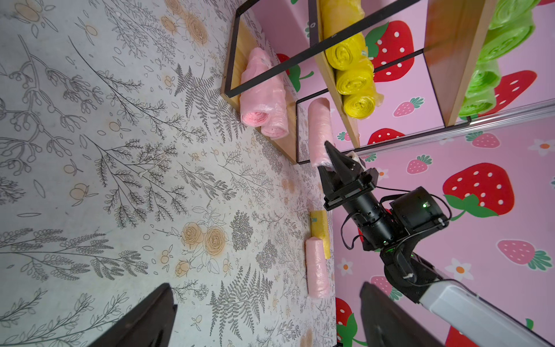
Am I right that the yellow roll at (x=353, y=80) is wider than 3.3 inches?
No
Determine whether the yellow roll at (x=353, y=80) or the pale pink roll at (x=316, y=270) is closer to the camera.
The yellow roll.
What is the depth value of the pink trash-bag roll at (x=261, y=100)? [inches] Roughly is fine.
The camera is 13 inches from the pink trash-bag roll at (x=261, y=100).
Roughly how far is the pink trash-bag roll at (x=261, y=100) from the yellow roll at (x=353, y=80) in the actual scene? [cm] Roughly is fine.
Straight line: 15 centimeters.
